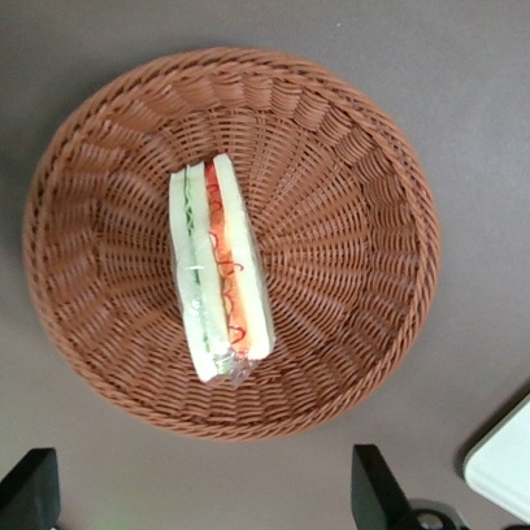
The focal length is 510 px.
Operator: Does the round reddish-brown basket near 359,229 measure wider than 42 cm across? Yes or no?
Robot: No.
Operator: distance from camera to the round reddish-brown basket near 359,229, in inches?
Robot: 15.4 in.
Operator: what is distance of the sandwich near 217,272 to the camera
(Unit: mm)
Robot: 322 mm.
